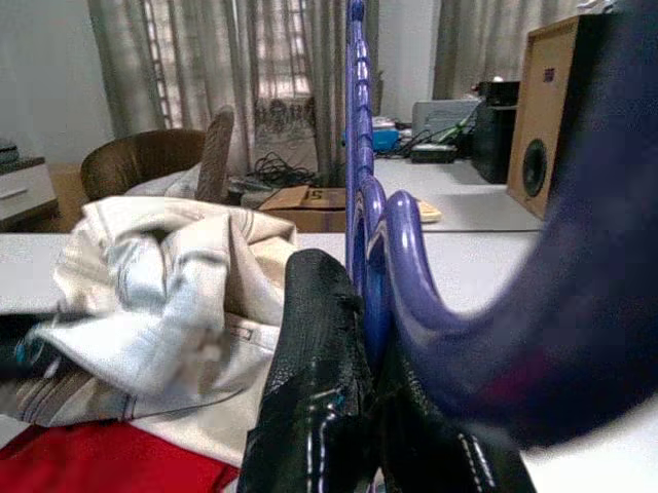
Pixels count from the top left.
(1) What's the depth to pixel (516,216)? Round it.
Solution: 78 centimeters or so.
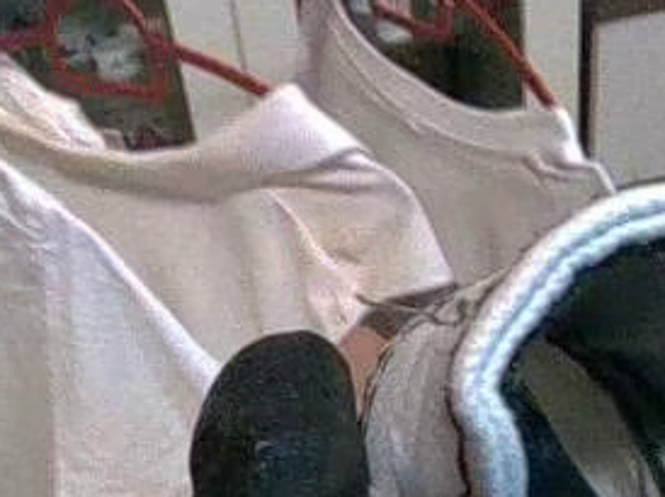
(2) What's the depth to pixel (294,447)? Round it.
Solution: 7 centimeters or so.
